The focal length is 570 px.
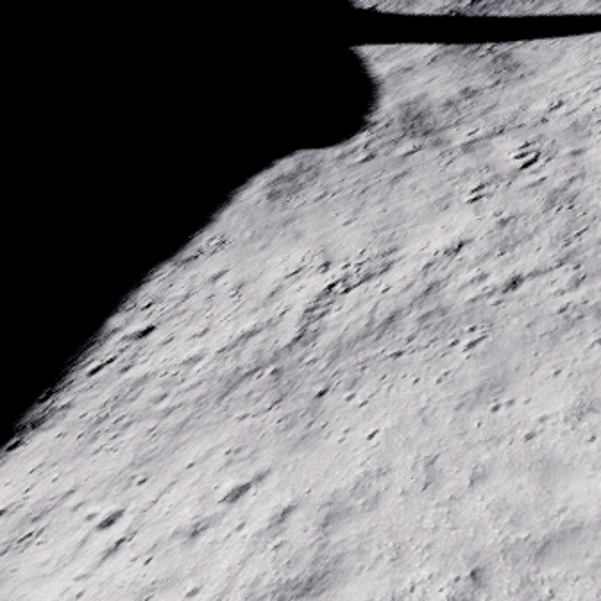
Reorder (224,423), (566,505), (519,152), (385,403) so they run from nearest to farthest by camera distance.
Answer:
(566,505) < (385,403) < (224,423) < (519,152)

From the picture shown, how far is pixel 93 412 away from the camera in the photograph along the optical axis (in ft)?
57.5

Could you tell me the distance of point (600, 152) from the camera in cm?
2349

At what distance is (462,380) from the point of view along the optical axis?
1392cm

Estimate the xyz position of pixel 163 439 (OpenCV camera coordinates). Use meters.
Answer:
(-3.86, 3.90, 15.37)

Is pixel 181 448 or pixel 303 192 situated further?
pixel 303 192

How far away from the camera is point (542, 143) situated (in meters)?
25.7

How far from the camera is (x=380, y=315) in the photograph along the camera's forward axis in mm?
17370

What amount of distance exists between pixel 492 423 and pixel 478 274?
21.4 feet

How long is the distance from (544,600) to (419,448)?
4103 mm

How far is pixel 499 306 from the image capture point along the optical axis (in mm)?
16178

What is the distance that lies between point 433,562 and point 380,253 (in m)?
12.6

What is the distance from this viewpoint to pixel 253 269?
73.9ft

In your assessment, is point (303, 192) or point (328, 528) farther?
point (303, 192)

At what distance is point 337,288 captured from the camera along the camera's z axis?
769 inches

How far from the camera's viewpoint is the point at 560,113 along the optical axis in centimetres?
2854

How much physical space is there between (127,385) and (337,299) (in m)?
7.39

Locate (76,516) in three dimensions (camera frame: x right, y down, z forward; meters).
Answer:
(-5.87, 5.60, 13.68)

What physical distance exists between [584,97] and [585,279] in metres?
16.5

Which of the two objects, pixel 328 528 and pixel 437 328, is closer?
pixel 328 528

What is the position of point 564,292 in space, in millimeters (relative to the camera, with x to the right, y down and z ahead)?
(6721, -44, 15935)

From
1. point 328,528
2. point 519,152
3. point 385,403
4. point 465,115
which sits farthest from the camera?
point 465,115

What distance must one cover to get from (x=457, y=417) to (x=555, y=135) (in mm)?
17556
